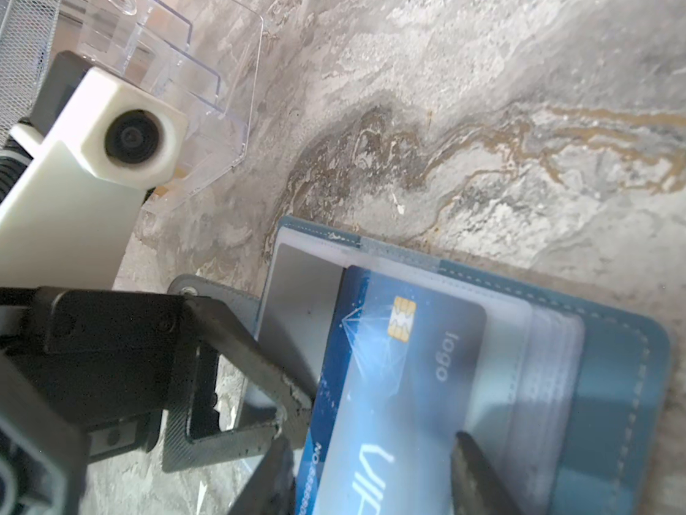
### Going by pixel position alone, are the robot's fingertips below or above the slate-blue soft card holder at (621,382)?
The robot's fingertips appear below the slate-blue soft card holder at (621,382) in the 2D image.

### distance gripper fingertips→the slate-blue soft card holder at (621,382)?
From the end effector fingertips to the slate-blue soft card holder it is 5.6 centimeters.

